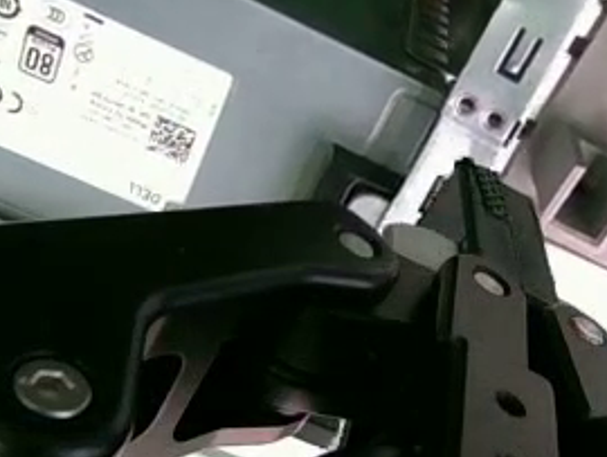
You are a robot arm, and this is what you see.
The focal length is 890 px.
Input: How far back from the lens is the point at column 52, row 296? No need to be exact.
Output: Approx. 9 cm.
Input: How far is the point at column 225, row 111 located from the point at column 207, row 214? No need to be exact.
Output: Approx. 11 cm.
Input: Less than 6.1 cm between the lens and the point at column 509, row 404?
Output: No.
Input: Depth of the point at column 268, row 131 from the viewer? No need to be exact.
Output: Approx. 22 cm.
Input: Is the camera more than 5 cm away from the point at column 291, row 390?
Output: Yes.
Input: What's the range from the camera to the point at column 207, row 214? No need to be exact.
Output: Approx. 11 cm.
